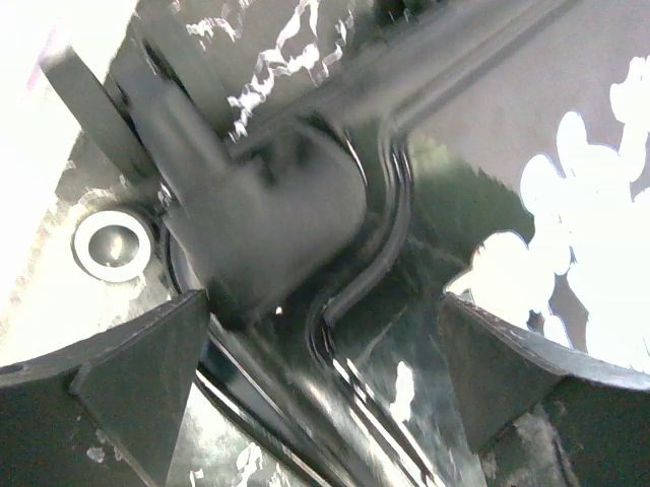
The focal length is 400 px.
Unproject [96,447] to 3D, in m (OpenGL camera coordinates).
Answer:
(-0.045, -0.040, -0.077)

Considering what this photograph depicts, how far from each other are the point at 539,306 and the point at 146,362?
0.171 m

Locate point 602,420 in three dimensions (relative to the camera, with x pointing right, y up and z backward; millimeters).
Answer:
(43, -27, -61)

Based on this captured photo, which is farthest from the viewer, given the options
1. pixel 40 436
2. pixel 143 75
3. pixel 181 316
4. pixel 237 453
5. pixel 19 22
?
pixel 237 453

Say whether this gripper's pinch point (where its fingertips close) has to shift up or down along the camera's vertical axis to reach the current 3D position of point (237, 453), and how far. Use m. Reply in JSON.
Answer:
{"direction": "down", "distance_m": 0.178}

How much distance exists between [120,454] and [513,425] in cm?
8.8

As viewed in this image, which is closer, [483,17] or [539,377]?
[539,377]

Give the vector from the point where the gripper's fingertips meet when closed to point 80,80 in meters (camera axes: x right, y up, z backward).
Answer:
(-0.094, 0.084, -0.003)

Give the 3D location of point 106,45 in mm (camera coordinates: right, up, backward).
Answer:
(-168, 154, -298)

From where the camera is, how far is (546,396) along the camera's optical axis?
0.076 meters

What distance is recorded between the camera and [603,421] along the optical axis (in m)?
0.061

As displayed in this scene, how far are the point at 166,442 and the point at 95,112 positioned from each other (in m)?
0.126

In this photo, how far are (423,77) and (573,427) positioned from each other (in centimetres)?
13.5

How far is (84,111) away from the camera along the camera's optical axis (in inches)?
6.06

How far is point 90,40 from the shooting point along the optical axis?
11.59 inches

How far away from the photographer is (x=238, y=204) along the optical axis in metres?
0.143

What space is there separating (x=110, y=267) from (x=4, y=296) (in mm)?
73

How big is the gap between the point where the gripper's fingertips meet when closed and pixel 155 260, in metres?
0.227

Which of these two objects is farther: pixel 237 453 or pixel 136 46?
pixel 237 453

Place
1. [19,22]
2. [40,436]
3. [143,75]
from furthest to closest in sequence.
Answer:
[19,22] > [143,75] > [40,436]

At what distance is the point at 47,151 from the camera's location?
0.291 meters

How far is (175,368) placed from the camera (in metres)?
0.116

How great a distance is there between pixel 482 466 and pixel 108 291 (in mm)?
305

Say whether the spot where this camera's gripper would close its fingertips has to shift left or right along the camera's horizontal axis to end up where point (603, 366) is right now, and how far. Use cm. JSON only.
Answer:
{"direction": "right", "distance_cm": 5.8}

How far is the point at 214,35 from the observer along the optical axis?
32.8 cm

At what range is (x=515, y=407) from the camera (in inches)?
3.50

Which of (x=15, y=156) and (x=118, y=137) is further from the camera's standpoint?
(x=15, y=156)
